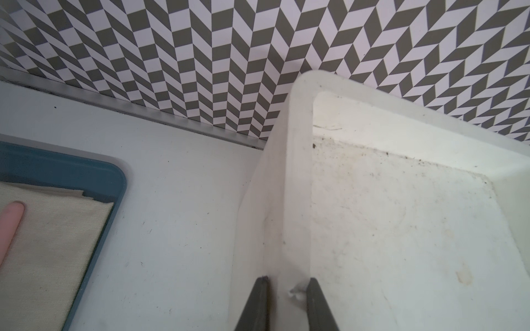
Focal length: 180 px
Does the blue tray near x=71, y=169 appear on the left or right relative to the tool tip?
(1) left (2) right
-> 1
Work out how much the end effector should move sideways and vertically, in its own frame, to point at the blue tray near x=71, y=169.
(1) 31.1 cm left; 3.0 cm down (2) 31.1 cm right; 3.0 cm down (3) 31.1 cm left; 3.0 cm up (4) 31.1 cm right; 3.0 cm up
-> 1
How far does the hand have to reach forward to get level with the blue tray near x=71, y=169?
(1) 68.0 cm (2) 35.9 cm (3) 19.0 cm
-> 3
